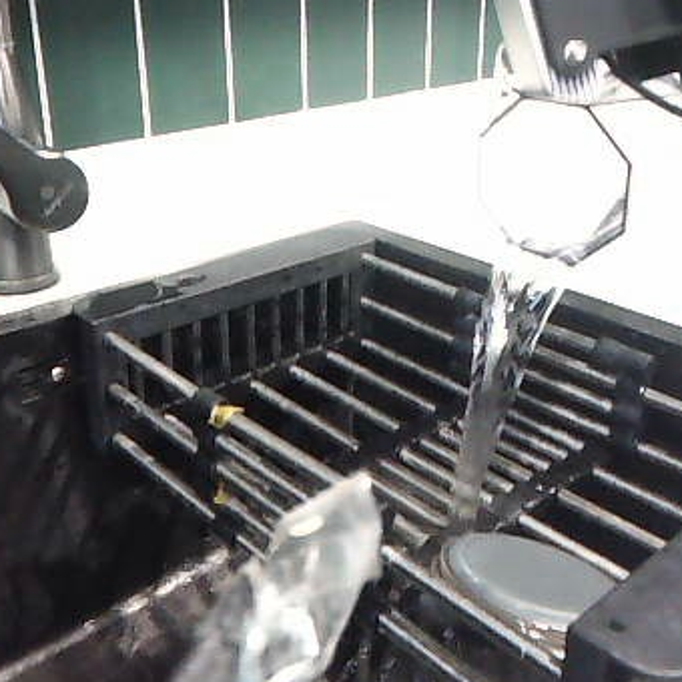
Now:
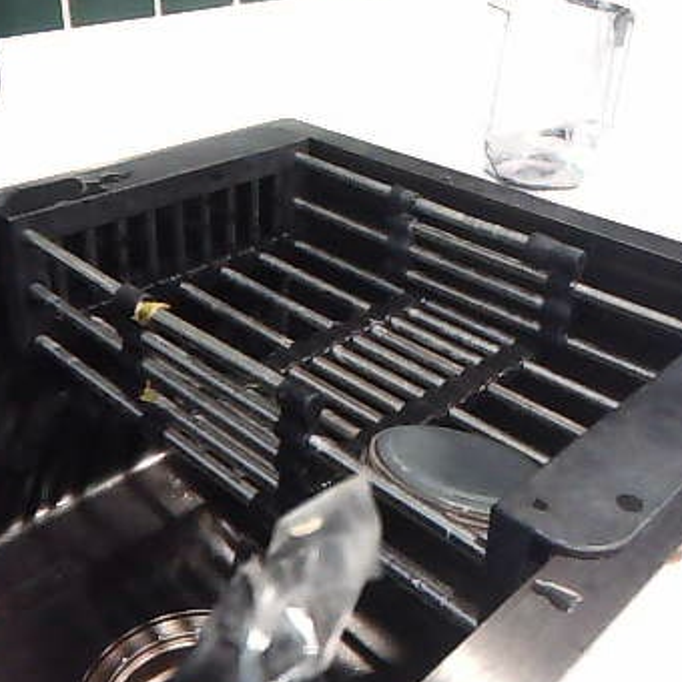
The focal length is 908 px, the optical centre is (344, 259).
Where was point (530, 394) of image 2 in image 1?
[602, 503]
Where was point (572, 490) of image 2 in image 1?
[649, 611]
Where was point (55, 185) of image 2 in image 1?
[135, 289]
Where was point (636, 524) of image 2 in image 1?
out of view
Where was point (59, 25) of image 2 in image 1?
[140, 134]
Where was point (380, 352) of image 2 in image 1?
[447, 455]
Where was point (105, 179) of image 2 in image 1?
[182, 282]
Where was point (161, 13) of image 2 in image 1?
[235, 119]
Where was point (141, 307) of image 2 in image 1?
[217, 411]
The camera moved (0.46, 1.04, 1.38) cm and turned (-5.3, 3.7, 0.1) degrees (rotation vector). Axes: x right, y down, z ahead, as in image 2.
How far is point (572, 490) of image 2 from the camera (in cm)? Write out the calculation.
Match in image 1: (649, 611)
Lens distortion: small
Corrected for the turn = (649, 611) rotated by (5.3, -3.7, -0.1) degrees = (577, 511)
Disparity in y = 511 - 490 = 21 px
Pixels from centre = 511 - 259 = 252 px
Depth = (focal length * move down - pixels from centre * move ahead) / disparity = (908 * 1.04 - 252 * 1.38) / 21 = (944.32 - 347.76) / 21 = 596.56 / 21 = 28.4 cm
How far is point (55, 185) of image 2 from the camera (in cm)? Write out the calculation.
Match in image 1: (135, 289)
Lens distortion: small
Corrected for the turn = (135, 289) rotated by (5.3, -3.7, -0.1) degrees = (72, 205)
Disparity in y = 205 - 185 = 20 px
Pixels from centre = 205 - 259 = -54 px
Depth = (focal length * move down - pixels from centre * move ahead) / disparity = (908 * 1.04 - (-54) * 1.38) / 20 = (944.32 - (-74.52)) / 20 = 1018.84 / 20 = 50.9 cm
